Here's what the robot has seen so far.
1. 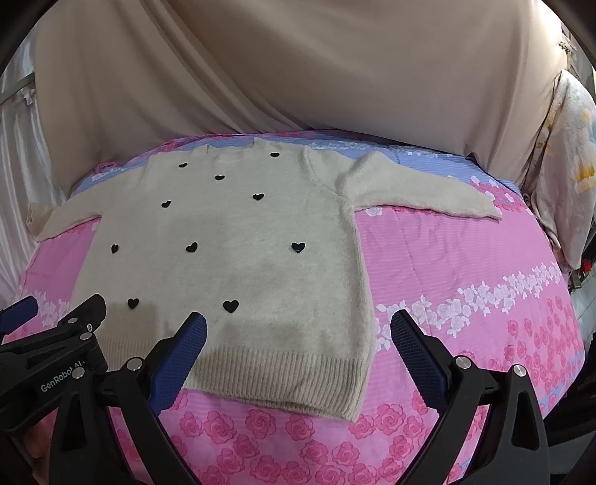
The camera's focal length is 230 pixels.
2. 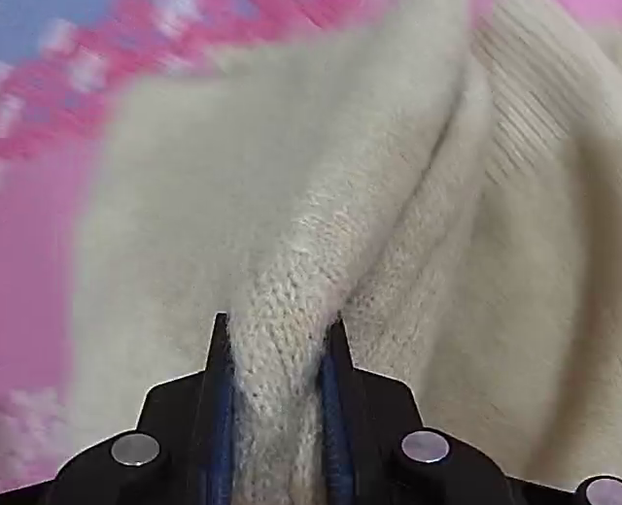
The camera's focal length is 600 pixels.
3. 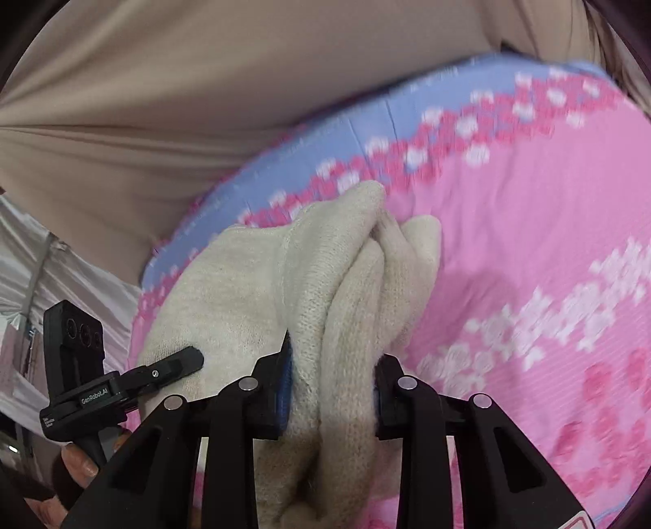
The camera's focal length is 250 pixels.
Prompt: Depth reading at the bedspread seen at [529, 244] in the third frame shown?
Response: 17.8 cm.

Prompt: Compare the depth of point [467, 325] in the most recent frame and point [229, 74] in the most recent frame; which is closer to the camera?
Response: The nearer one is point [467, 325] in the most recent frame.

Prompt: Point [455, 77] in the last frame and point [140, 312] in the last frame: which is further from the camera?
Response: The farther one is point [140, 312] in the last frame.

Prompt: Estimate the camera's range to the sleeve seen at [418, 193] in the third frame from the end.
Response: Close to 47.3 cm.

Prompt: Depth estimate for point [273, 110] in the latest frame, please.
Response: That's 42.3 cm.

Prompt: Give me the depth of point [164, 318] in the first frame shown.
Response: Roughly 25.3 cm.

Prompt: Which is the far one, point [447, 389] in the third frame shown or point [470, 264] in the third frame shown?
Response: Point [470, 264] in the third frame shown is the farther one.

